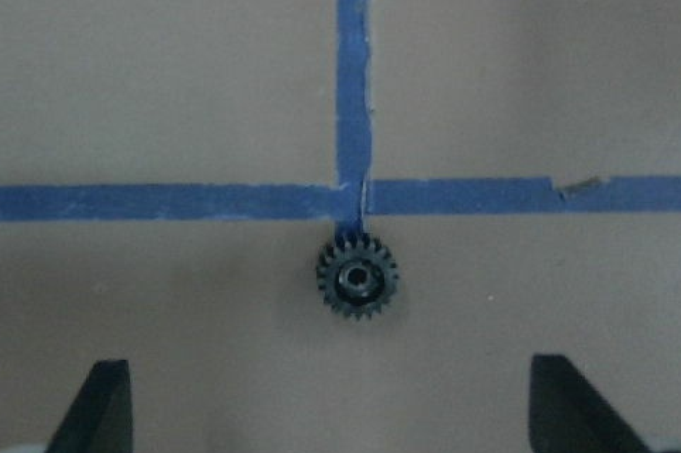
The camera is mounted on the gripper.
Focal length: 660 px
0.4 inches of clearance, enough for the small black gear? Answer: no
please estimate depth for the small black gear
(Unit: inches) Roughly is fine. Answer: 7 inches
